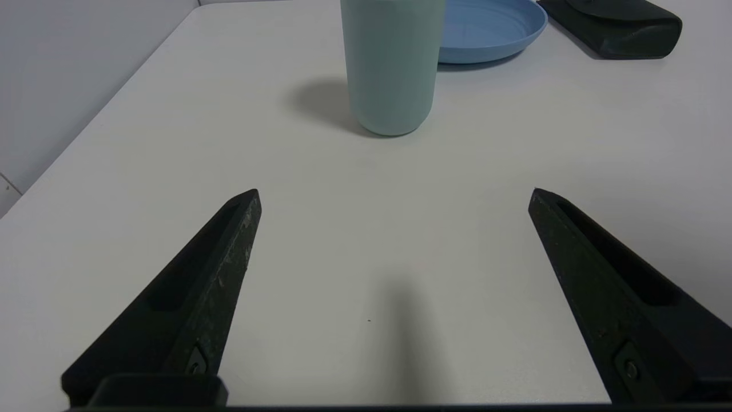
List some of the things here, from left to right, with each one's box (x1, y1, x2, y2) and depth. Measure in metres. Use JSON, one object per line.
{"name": "light green cup", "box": [341, 0, 445, 136], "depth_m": 0.237}
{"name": "blue plate", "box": [439, 0, 548, 64], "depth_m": 0.426}

